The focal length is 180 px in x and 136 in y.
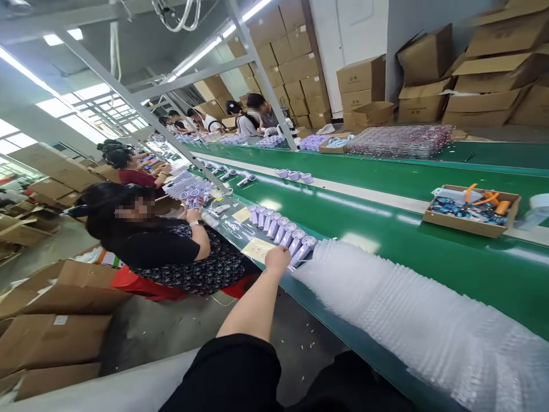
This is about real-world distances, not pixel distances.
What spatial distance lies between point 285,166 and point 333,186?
960 millimetres

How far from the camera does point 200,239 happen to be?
3.008ft

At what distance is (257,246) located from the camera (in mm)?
801

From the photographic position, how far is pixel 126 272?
1.615 m

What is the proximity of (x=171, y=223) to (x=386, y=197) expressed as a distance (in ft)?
3.489

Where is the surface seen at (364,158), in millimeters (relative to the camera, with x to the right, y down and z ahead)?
(561, -392, 1087)

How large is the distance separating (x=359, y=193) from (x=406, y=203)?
216 millimetres

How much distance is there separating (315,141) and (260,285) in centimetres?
139.3

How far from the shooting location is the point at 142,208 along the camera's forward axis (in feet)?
3.100

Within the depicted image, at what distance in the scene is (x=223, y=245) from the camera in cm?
106.6

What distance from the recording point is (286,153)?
1.736 m

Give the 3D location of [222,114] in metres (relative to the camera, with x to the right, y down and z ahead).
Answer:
(-0.980, -2.288, 3.438)

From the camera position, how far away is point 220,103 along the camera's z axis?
3323 millimetres

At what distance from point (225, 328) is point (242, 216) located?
30.30 inches

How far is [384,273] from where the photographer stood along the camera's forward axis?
0.462 meters

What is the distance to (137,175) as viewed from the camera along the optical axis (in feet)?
6.603

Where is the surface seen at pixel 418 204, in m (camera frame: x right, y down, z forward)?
(0.566, -0.007, 0.670)

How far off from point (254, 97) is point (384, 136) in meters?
1.489
